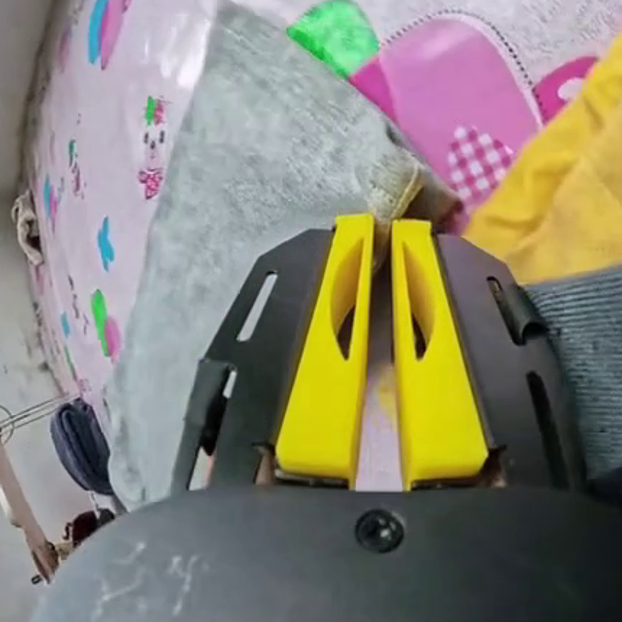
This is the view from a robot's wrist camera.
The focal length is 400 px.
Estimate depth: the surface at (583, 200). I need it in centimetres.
8.9
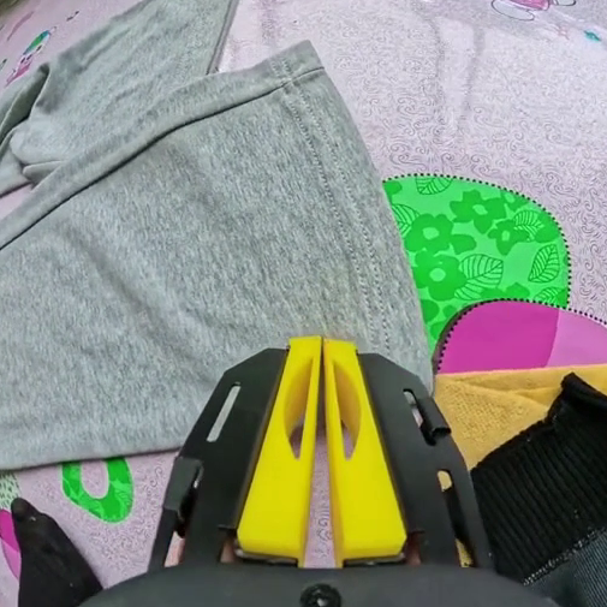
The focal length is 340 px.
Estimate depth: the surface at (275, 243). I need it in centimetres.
16.3
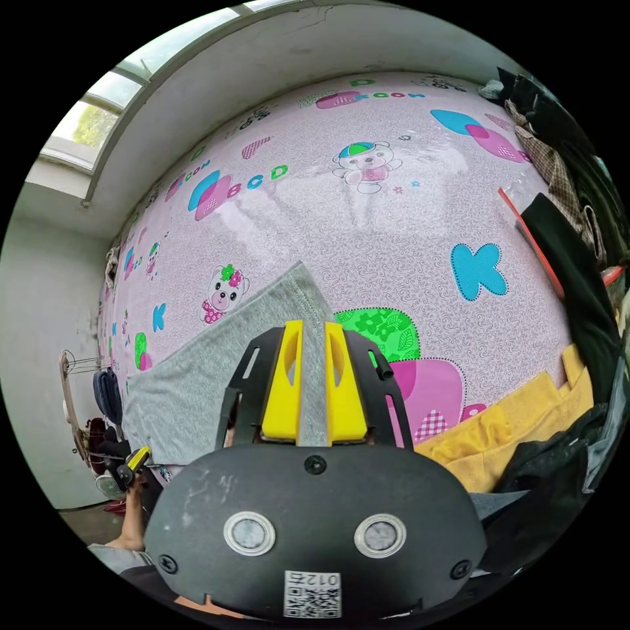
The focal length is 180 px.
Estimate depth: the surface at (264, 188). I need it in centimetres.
26.1
